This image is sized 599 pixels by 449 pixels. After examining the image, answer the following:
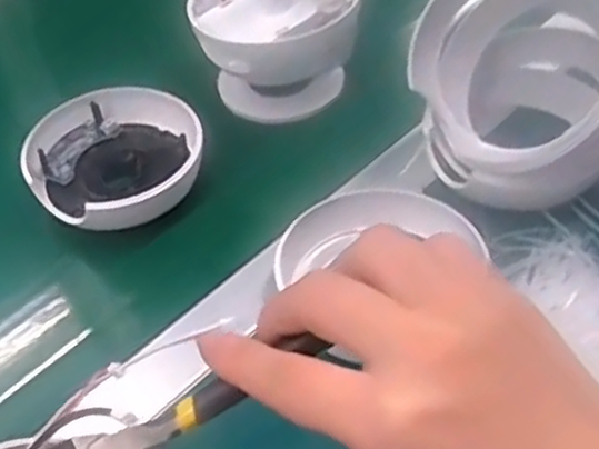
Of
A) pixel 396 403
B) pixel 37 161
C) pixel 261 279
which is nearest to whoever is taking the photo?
pixel 396 403

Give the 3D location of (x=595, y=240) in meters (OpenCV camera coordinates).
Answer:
(0.175, 0.011, 0.507)

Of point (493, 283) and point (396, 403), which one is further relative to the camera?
point (493, 283)

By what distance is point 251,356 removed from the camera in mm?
238

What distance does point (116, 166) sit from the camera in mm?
555

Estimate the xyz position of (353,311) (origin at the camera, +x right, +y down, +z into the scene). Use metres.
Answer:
(0.015, 0.024, 0.222)

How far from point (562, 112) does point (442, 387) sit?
0.422 metres

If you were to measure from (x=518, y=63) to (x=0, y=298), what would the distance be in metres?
0.712

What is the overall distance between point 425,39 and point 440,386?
0.355 meters

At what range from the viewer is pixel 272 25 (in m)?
0.575

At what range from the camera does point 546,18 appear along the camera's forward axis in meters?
0.564

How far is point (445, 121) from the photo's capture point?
1.780 ft

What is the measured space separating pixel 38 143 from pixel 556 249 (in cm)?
33.7

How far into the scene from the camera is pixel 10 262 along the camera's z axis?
99.6 centimetres

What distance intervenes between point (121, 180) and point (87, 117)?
5.4 cm

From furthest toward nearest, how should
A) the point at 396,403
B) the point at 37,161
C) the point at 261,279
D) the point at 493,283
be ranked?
the point at 37,161
the point at 261,279
the point at 493,283
the point at 396,403

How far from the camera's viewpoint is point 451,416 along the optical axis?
0.653 feet

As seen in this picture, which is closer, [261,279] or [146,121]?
[261,279]

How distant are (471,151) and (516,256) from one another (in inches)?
2.95

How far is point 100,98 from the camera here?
0.572 m

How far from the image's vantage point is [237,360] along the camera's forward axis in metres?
0.239

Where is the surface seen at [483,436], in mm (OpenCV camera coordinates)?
(45, 52, 199)

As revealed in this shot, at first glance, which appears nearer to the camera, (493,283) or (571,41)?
(493,283)
